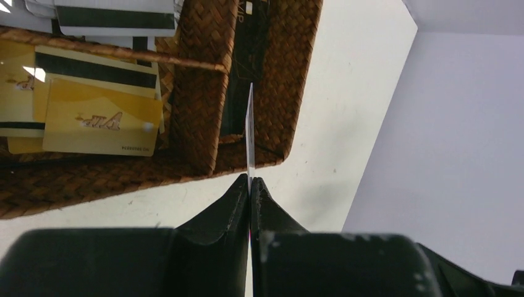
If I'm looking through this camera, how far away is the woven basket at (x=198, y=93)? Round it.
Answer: 24 centimetres
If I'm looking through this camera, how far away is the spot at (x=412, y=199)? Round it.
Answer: 69 centimetres
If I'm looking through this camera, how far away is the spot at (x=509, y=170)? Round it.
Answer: 57 centimetres
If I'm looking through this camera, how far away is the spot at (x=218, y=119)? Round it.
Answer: 22 centimetres
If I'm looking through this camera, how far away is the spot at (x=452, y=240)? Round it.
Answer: 63 centimetres
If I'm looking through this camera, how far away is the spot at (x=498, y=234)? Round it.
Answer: 58 centimetres
